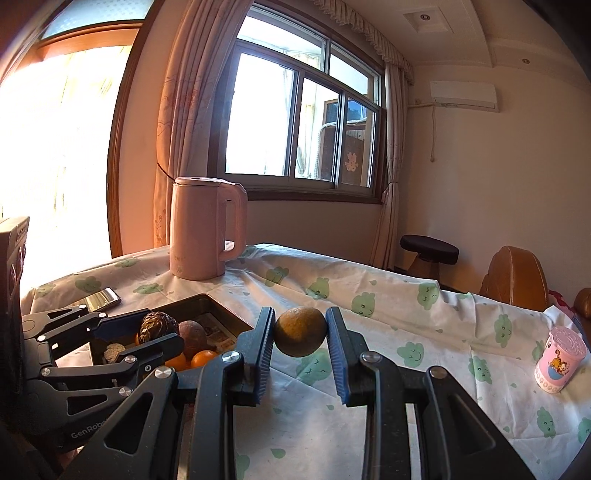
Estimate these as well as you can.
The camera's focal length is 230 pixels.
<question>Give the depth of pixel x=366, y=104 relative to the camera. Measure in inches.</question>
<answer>Pixel x=366, y=104 sits about 71.1 in away.</answer>
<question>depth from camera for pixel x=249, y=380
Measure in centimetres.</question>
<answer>6.8 cm or so.</answer>
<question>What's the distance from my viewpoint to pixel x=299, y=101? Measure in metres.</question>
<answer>It's 1.359 m away.</answer>
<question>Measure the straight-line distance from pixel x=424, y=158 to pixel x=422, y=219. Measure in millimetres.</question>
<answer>The distance is about 700 mm.</answer>
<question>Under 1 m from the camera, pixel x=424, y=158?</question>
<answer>no</answer>
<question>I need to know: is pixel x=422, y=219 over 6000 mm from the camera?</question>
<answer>no</answer>
